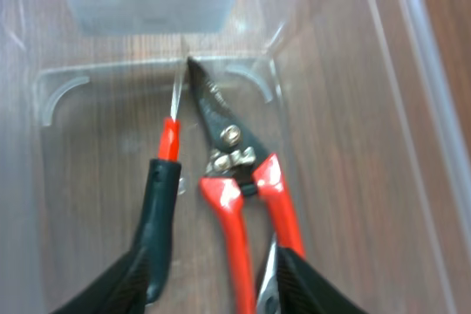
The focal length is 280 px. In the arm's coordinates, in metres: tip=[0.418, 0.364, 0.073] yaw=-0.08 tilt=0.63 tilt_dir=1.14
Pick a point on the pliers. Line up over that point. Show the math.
Pliers: pixel (243, 174)
Where the gripper would land: (179, 233)
Error right in the image ≈ 0.036 m
Error up in the image ≈ 0.035 m
Image right, in the arm's axes = (cos(yaw), sin(yaw)) = (cos(-0.08), sin(-0.08)) = (0.997, -0.080)
Image up, in the arm's axes = (-sin(yaw), cos(yaw)) = (0.080, 0.997)
Move = error right × image right + error up × image up = 0.036 × (0.997, -0.080) + 0.035 × (0.080, 0.997) = (0.039, 0.032) m
Goal = tip + move = (0.418, 0.364) + (0.039, 0.032) = (0.457, 0.396) m
Distance to move = √(0.039² + 0.032²) = 0.050 m
Lined up before the move (within 0.02 m)? 0.050 ≥ 0.02, so no
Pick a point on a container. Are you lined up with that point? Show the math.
Container: pixel (324, 68)
Where the gripper would land: (179, 233)
Error right in the image ≈ 0.107 m
Error up in the image ≈ 0.120 m
Image right, in the arm's axes = (cos(yaw), sin(yaw)) = (cos(-0.08), sin(-0.08)) = (0.997, -0.080)
Image up, in the arm's axes = (-sin(yaw), cos(yaw)) = (0.080, 0.997)
Move = error right × image right + error up × image up = 0.107 × (0.997, -0.080) + 0.120 × (0.080, 0.997) = (0.116, 0.111) m
Goal = tip + move = (0.418, 0.364) + (0.116, 0.111) = (0.534, 0.475) m
Distance to move = √(0.116² + 0.111²) = 0.161 m
Lined up (within 0.02 m)? 0.161 ≥ 0.02, so no
